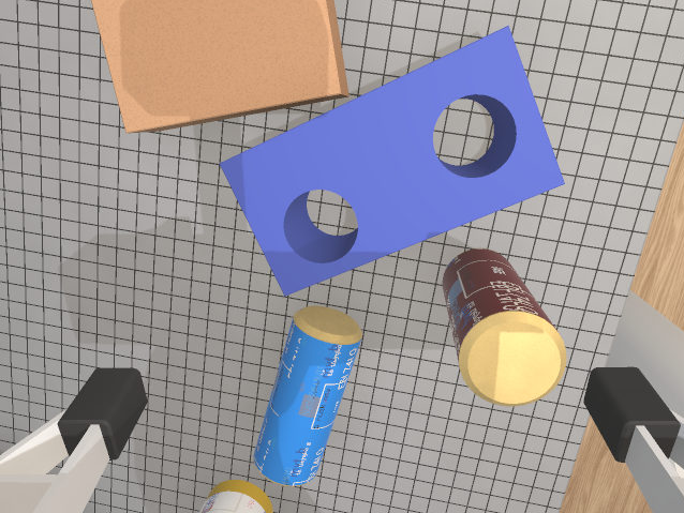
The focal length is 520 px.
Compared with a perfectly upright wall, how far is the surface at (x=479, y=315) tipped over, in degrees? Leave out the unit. 1
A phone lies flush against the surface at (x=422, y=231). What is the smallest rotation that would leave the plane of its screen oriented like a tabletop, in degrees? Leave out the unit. 0
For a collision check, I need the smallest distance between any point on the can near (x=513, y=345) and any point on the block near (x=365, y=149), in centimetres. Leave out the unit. 3.6
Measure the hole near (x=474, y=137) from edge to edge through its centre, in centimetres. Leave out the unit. 4.5
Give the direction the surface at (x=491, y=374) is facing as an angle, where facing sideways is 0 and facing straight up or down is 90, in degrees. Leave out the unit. 90
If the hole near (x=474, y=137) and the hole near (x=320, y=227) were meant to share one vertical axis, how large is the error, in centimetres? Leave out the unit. 10.2
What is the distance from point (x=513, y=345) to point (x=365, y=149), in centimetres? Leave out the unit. 13.4
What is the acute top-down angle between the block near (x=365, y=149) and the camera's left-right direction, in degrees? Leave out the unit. 24
